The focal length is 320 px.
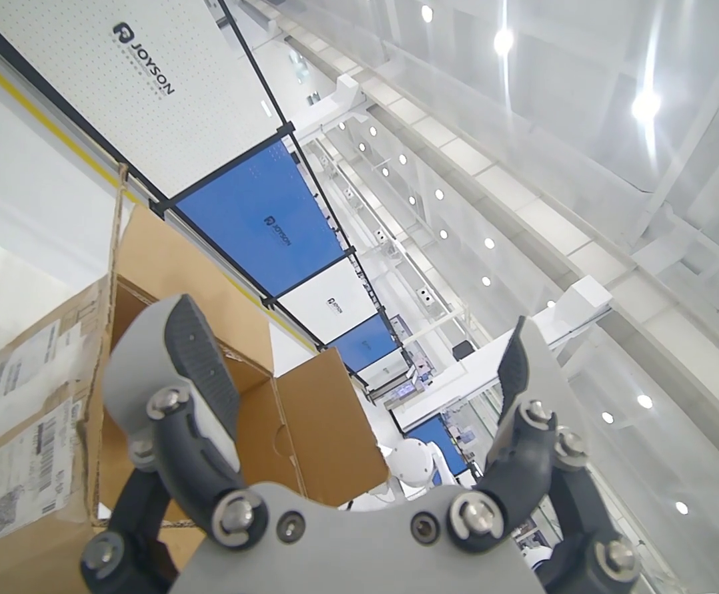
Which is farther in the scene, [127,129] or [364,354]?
[364,354]

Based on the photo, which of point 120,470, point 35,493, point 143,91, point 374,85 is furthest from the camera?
point 374,85

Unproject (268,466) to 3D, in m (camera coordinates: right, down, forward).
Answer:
(-0.136, 0.254, 0.463)

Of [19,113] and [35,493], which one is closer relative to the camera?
[35,493]

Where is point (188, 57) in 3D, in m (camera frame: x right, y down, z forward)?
(-0.987, -1.379, 1.770)

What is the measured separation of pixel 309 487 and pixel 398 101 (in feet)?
26.070

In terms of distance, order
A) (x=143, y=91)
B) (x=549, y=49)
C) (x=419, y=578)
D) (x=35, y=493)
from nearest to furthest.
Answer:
1. (x=419, y=578)
2. (x=35, y=493)
3. (x=143, y=91)
4. (x=549, y=49)

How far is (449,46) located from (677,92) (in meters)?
3.621

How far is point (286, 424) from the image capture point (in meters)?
0.495

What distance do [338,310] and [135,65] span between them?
3.020m

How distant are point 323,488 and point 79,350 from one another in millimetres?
346

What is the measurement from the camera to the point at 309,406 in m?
0.498

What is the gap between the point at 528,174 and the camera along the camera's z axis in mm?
5607

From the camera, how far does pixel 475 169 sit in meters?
6.028

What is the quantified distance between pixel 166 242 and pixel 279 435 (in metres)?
0.322

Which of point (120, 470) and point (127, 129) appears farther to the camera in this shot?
point (127, 129)

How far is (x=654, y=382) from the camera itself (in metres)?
4.380

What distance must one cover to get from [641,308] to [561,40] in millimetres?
3723

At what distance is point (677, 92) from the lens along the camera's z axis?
3193 millimetres

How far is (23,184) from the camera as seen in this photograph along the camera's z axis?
1.301 m

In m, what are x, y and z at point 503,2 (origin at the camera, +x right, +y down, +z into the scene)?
(1.959, -4.046, 4.158)

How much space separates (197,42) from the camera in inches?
68.50

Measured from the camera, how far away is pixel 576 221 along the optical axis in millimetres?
5095
